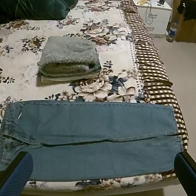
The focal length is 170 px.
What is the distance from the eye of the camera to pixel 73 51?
82.7 centimetres

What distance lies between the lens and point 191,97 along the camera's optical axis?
161.6 centimetres

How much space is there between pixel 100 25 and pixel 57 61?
73.8cm

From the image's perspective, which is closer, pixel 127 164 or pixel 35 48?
pixel 127 164

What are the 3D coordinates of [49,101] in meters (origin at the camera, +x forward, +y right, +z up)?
(0.829, -0.245, -0.015)

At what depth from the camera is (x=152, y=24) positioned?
1997mm

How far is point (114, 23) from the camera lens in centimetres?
135.9

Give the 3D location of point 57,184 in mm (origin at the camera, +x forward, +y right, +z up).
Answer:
(638, -177, -367)

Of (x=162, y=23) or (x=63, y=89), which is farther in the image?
(x=162, y=23)

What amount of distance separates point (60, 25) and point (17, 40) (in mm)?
386

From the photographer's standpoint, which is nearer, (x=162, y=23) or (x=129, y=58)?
(x=129, y=58)

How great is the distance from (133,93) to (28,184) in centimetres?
67.6

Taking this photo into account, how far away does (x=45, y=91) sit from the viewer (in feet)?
2.860

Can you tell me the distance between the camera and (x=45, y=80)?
2.905 ft

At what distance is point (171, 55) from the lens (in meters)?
2.020

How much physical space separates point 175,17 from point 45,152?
7.217 ft

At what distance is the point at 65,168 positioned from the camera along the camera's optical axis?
65.9 centimetres

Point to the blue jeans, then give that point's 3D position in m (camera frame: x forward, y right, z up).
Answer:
(88, 137), at (0.725, -0.044, -0.172)
